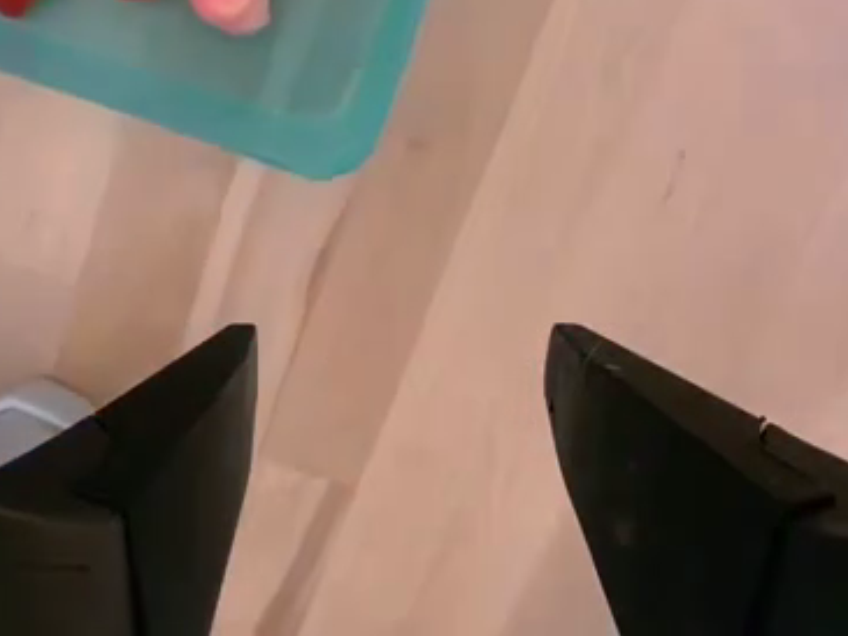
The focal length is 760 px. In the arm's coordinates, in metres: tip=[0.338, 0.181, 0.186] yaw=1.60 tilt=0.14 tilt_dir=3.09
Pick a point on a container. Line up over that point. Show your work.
Container: at (173, 63)
Going straight down, the gripper lands at: (361, 178)
Gap right in the image ≈ -0.071 m
Gap up in the image ≈ 0.045 m
Image right, in the arm's axes = (cos(yaw), sin(yaw)) = (cos(1.60), sin(1.60)) = (-0.029, 1.000)
Image up, in the arm's axes = (-sin(yaw), cos(yaw)) = (-1.000, -0.029)
Move = gap right × image right + gap up × image up = -0.071 × (-0.029, 1.000) + 0.045 × (-1.000, -0.029) = (-0.043, -0.072) m
Goal = tip + move = (0.338, 0.181) + (-0.043, -0.072) = (0.295, 0.109) m
Distance to move = √((-0.043)² + (-0.072)²) = 0.084 m
Lined up before moving (within 0.02 m)? 0.084 ≥ 0.02, so no
